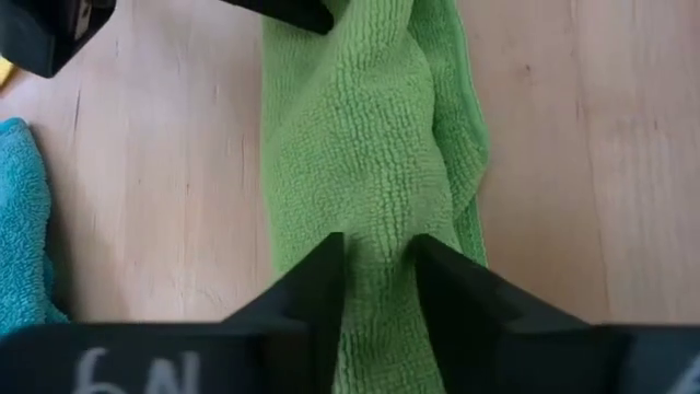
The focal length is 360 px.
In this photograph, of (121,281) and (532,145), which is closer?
(532,145)

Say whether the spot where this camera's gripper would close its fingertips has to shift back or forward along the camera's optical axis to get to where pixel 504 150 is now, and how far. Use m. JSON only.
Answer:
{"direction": "forward", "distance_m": 0.022}

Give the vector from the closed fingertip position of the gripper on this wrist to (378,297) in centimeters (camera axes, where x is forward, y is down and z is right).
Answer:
(-0.4, 1.1, -0.2)

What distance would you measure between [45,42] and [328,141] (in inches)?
4.20

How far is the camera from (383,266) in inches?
4.14

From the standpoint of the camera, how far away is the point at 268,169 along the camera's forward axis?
139mm

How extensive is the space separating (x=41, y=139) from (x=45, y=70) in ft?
0.534

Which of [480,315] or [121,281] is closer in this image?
[480,315]

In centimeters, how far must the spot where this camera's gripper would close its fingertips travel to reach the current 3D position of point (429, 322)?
2.4

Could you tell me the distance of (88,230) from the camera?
0.221m

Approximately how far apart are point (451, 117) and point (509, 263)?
56 mm

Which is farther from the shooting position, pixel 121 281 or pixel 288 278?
pixel 121 281

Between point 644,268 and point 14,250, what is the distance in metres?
0.289

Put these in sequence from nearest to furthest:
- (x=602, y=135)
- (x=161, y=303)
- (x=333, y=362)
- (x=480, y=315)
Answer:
(x=480, y=315) < (x=333, y=362) < (x=602, y=135) < (x=161, y=303)

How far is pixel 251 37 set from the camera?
186 millimetres

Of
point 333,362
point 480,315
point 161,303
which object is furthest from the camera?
point 161,303

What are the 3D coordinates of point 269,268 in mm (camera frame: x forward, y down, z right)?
(164, 32, -38)

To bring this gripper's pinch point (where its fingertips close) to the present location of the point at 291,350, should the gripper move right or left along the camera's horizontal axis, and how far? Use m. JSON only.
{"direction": "left", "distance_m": 0.020}

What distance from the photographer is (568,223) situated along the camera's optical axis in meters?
0.121

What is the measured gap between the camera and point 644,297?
0.362 ft

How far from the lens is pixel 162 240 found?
0.195 metres

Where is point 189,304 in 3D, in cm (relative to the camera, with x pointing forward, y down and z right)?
(18.2, 5.5, -8.3)

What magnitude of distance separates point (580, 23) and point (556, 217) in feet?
0.232

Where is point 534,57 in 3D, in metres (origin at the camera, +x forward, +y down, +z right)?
(0.131, -0.053, 0.068)

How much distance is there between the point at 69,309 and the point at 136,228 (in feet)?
0.245

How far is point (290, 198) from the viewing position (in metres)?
0.128

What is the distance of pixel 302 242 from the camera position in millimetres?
125
